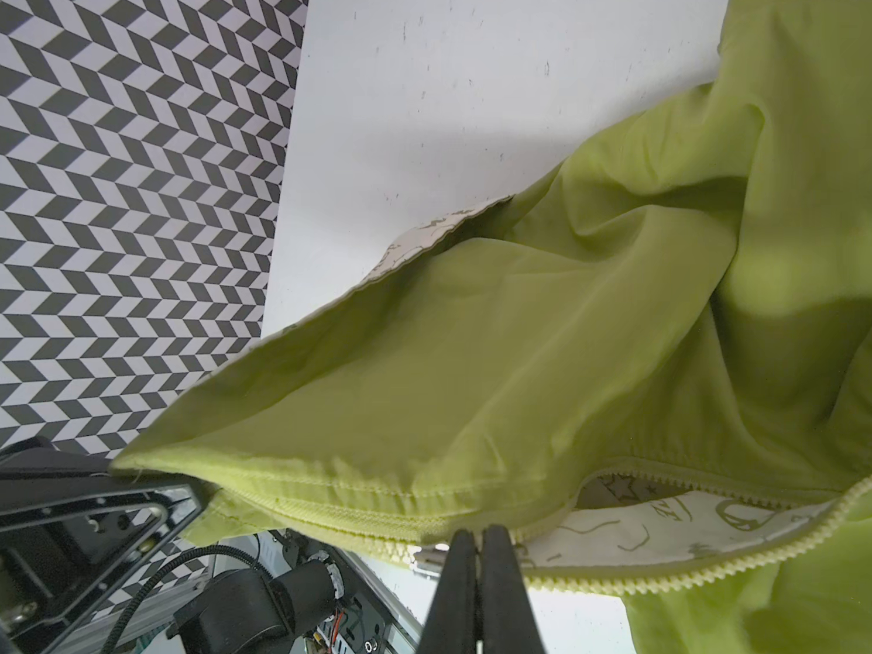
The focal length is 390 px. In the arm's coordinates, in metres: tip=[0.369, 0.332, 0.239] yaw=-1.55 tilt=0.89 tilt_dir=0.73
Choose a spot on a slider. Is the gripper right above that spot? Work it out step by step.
Slider: pixel (428, 554)
Spot straight below the gripper: (645, 457)
Gap right in the image ≈ -0.022 m
Gap up in the image ≈ -0.010 m
Image right, in the arm's axes = (cos(yaw), sin(yaw)) = (cos(-1.55), sin(-1.55)) = (0.021, -1.000)
Image up, in the arm's axes = (-sin(yaw), cos(yaw)) = (1.000, 0.021)
Move = gap right * image right + gap up * image up = -0.022 * (0.021, -1.000) + (-0.010) * (1.000, 0.021) = (-0.010, 0.022) m
New position = tip + move = (0.369, 0.332) + (-0.010, 0.022) = (0.359, 0.354) m
Distance to move = sqrt((-0.010)^2 + 0.022^2) = 0.024 m
Lined up (within 0.02 m)? 0.024 >= 0.02, so no
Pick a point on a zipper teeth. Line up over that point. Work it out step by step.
Zipper teeth: pixel (720, 572)
Spot straight below the gripper: (645, 457)
Gap right in the image ≈ 0.047 m
Gap up in the image ≈ -0.015 m
Image right, in the arm's axes = (cos(yaw), sin(yaw)) = (cos(-1.55), sin(-1.55)) = (0.021, -1.000)
Image up, in the arm's axes = (-sin(yaw), cos(yaw)) = (1.000, 0.021)
Move = gap right * image right + gap up * image up = 0.047 * (0.021, -1.000) + (-0.015) * (1.000, 0.021) = (-0.014, -0.047) m
New position = tip + move = (0.369, 0.332) + (-0.014, -0.047) = (0.355, 0.285) m
Distance to move = sqrt((-0.014)^2 + (-0.047)^2) = 0.049 m
Lined up before the move (within 0.02 m)? 0.049 >= 0.02, so no
